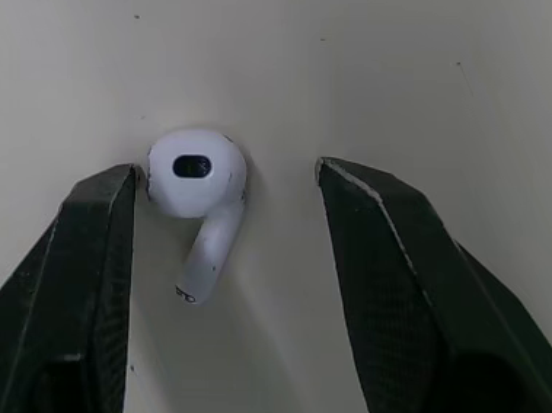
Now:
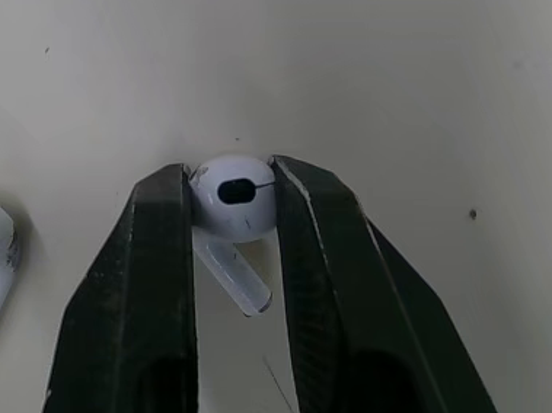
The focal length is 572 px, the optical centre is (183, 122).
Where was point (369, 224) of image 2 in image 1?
on the gripper
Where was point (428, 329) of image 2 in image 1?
on the gripper
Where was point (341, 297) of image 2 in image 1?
on the gripper
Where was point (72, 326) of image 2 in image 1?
on the gripper
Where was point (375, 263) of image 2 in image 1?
on the gripper
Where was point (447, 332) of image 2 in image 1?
on the gripper
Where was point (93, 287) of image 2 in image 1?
on the gripper
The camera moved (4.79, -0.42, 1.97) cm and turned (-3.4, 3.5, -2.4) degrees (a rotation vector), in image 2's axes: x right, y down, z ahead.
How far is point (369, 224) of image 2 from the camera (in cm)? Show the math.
In image 1: it moves with the camera, so can't triangulate
Depth ≈ 7.5 cm
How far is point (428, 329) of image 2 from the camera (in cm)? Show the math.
In image 1: it moves with the camera, so can't triangulate
Depth ≈ 6.4 cm
